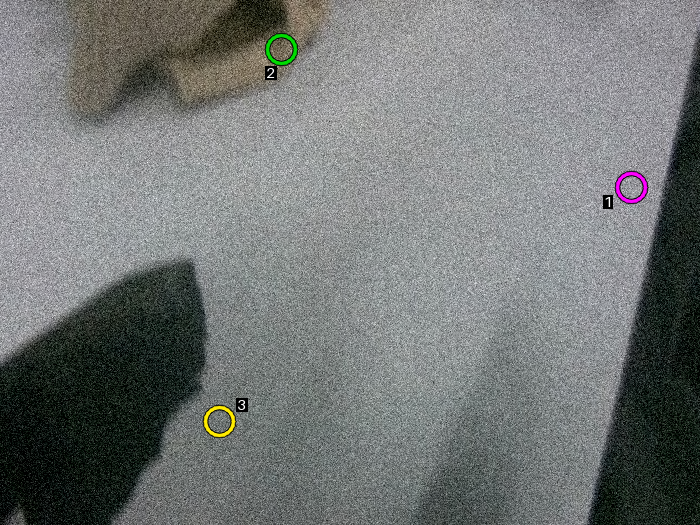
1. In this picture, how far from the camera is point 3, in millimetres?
127 millimeters
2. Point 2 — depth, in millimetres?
185 millimeters
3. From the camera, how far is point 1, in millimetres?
177 millimeters
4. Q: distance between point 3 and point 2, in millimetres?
137 millimeters
